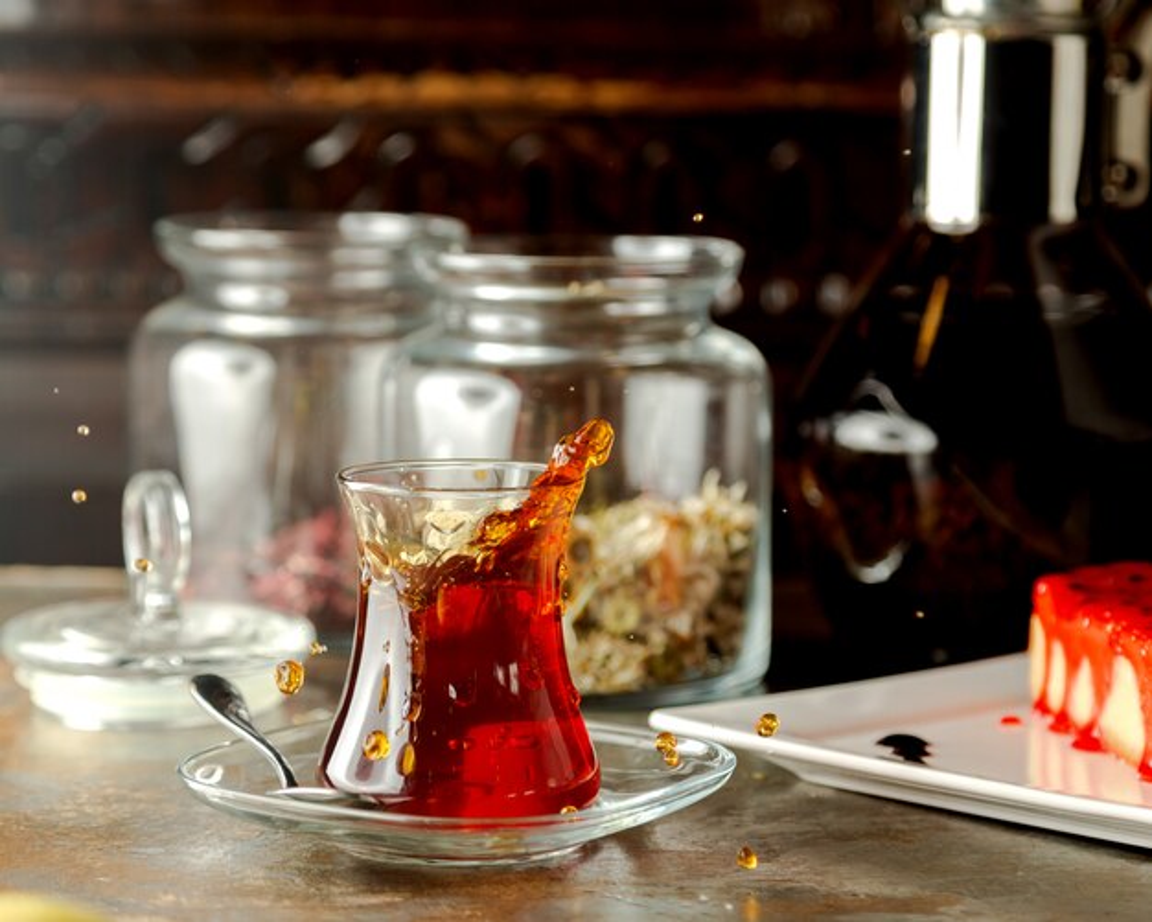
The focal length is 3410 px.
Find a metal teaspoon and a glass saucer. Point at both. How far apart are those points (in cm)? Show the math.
Metal teaspoon: at (245, 729), depth ≈ 82.9 cm
Glass saucer: at (459, 838), depth ≈ 76.4 cm
Offset across the image ≈ 5.7 cm
Depth offset = 82.9 − 76.4 = 6.5 cm
Straight-line distance = √(offset across the image² + depth offset²) = √(5.7² + 6.5²) = 8.6 cm
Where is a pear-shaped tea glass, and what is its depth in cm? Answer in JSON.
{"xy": [459, 645], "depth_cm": 78.7}
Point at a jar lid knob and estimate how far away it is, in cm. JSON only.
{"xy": [155, 543], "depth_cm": 95.1}
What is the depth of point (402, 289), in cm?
110.6
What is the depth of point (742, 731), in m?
0.851
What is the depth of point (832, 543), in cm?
98.6
